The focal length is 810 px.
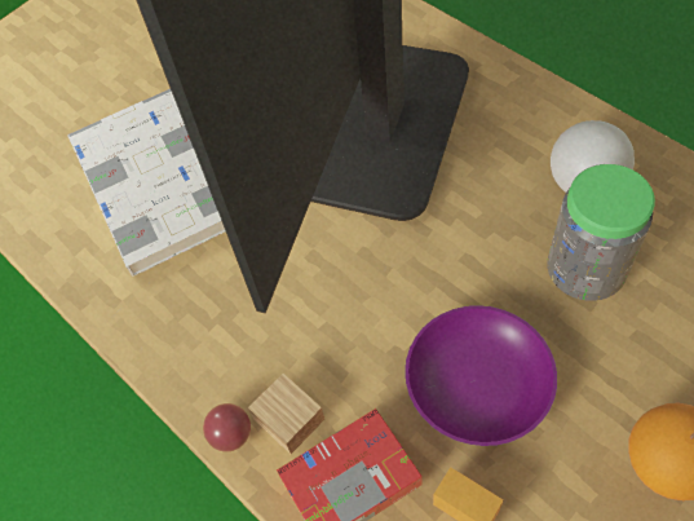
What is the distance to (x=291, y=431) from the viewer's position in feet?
2.160

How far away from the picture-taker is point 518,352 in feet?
2.297

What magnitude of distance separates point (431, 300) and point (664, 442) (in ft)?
0.755

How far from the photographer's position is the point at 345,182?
802 millimetres

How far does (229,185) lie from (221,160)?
24 mm

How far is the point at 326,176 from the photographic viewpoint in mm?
808

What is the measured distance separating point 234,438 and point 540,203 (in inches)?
14.35

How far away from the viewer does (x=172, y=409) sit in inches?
27.82

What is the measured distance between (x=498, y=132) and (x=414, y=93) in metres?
0.097

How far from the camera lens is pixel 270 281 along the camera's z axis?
2.068 feet

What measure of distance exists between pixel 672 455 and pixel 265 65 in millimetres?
398

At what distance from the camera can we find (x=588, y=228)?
63.7 cm

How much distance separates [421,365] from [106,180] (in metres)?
0.373

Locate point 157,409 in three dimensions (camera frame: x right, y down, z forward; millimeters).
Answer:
(-168, 131, 708)

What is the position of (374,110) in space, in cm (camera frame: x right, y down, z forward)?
(2.6, -14.5, 78.3)

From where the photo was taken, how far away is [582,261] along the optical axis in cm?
67.3

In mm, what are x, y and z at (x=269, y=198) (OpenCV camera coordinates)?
(-56, -45, 582)

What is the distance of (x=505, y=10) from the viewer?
1.912m
